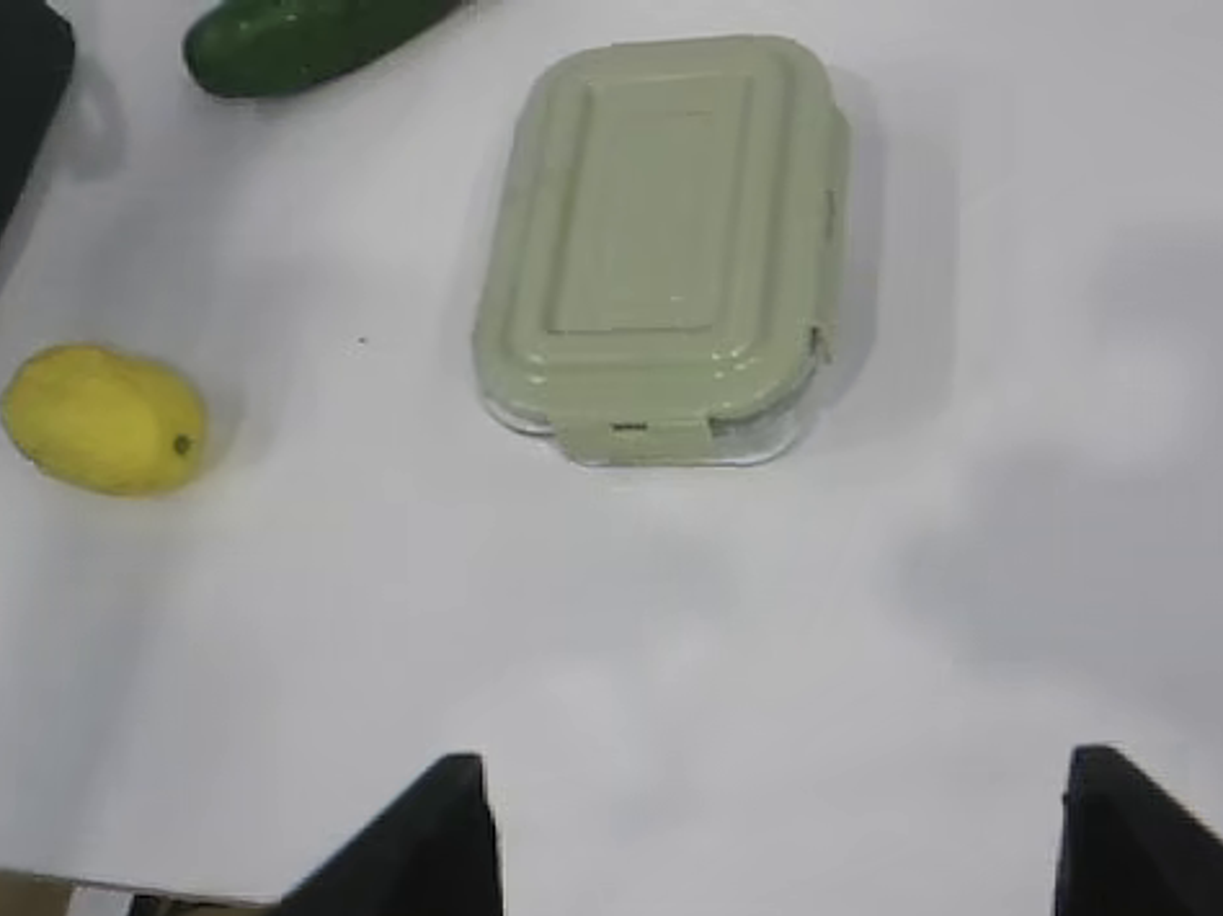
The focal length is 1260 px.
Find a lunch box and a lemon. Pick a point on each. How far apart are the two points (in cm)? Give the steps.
Lunch box: at (666, 246), depth ≈ 37.0 cm
Lemon: at (104, 419), depth ≈ 40.2 cm
Offset across the image ≈ 18.6 cm
Depth offset = 40.2 − 37.0 = 3.2 cm
Straight-line distance = √(offset across the image² + depth offset²) = √(18.6² + 3.2²) = 18.9 cm
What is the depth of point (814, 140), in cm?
38.0
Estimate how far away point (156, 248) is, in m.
0.49
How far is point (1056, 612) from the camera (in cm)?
36.7
